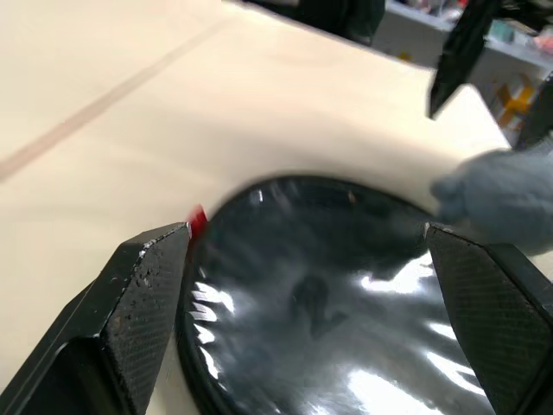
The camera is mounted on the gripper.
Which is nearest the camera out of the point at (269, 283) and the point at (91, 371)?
point at (91, 371)

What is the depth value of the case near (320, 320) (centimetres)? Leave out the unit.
15.9

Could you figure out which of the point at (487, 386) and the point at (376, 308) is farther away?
point at (376, 308)

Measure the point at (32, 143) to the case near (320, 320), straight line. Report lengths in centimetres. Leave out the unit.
20.1

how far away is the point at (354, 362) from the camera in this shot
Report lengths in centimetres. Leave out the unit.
15.0

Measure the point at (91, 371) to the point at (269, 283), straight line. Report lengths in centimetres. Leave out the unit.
11.2

